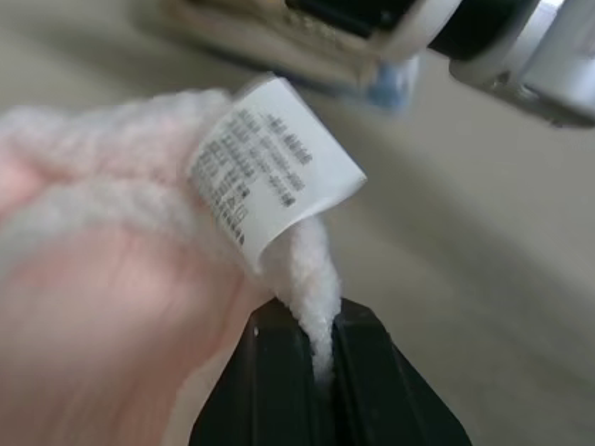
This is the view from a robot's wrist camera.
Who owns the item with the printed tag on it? I can't tell from the photo who owns it.
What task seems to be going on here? Possibly picking up or handling cloth
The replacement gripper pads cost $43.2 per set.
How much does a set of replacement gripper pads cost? $43.2 per set
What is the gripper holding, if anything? The edge of a fluffy fabric item
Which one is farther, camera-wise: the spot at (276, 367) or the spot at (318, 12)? The spot at (318, 12).
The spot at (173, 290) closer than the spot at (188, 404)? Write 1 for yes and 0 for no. 0
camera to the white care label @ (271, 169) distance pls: 9.0 cm.
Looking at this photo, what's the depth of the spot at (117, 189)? 11.0 cm.
